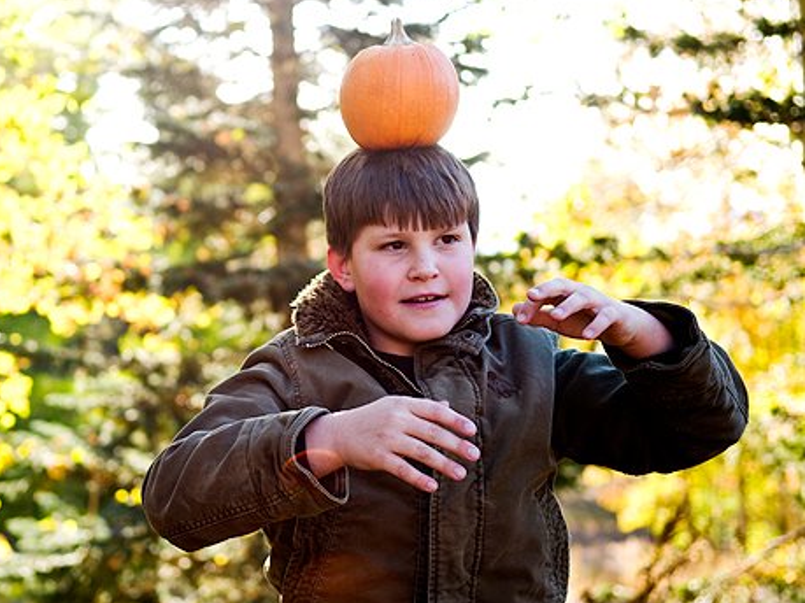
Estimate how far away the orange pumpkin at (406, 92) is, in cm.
249.0
